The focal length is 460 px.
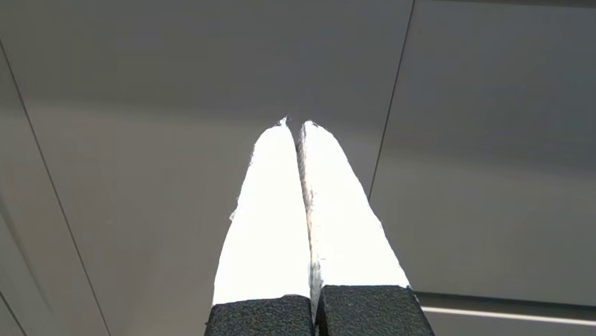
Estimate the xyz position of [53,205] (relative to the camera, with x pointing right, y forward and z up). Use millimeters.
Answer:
(-237, 425, -37)

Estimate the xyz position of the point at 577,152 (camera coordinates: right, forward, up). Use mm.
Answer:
(220, 386, 12)

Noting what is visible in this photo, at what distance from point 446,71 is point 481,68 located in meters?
0.02

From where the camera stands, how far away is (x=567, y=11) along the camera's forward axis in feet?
0.99

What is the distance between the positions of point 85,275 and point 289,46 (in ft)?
1.23

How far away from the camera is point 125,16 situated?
0.971 ft

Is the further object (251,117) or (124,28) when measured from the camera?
(251,117)

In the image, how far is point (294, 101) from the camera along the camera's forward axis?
1.136 ft

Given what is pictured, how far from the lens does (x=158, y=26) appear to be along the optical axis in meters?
0.30

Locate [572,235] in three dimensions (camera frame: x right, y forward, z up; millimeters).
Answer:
(257, 459, -64)

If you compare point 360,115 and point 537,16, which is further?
point 360,115

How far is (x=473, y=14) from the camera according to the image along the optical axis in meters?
0.30

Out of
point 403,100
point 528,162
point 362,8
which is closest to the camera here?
point 362,8

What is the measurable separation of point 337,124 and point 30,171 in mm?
273

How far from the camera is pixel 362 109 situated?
354 mm

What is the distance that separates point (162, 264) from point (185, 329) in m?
0.16

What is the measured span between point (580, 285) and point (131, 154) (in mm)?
487

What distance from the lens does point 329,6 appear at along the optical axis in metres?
0.30

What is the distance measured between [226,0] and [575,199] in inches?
13.51

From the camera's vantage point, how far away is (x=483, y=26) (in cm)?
30.7

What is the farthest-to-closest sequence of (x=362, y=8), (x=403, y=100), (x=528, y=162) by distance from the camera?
(x=528, y=162), (x=403, y=100), (x=362, y=8)

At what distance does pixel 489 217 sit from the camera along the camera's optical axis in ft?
1.45
